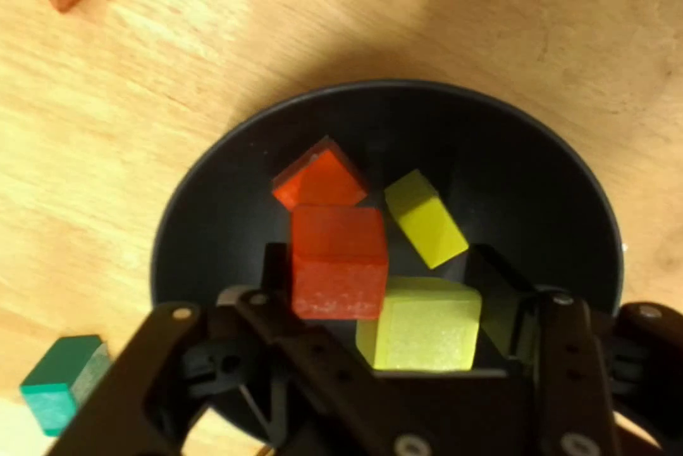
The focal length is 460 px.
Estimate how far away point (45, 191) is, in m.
0.23
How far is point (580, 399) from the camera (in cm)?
7.8
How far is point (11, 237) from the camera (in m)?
0.25
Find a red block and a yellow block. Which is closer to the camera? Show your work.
Red block: pixel (339, 235), depth ~ 15.1 cm
Yellow block: pixel (417, 209), depth ~ 18.3 cm
Depths: 15.1 < 18.3
Answer: red block
